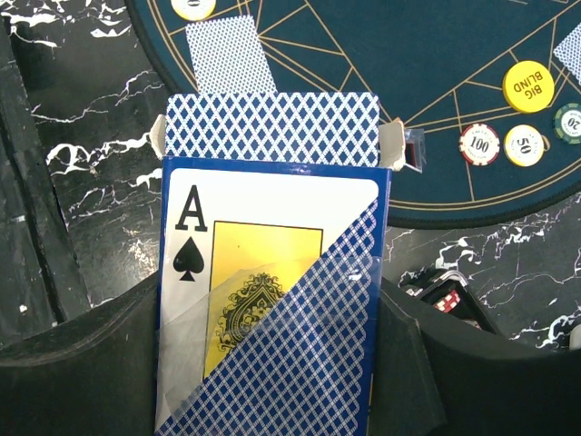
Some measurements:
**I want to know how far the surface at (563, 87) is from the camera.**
40.0 cm

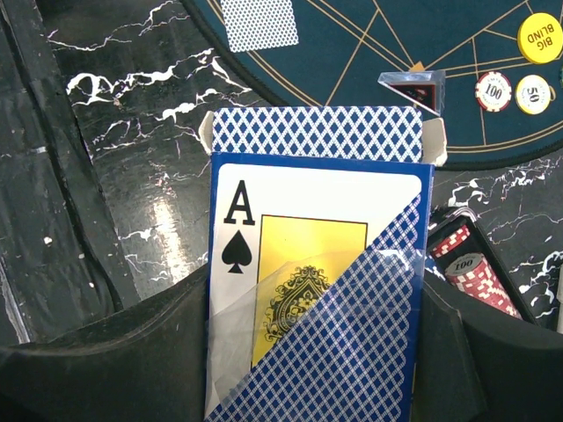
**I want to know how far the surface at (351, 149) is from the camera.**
10.8 cm

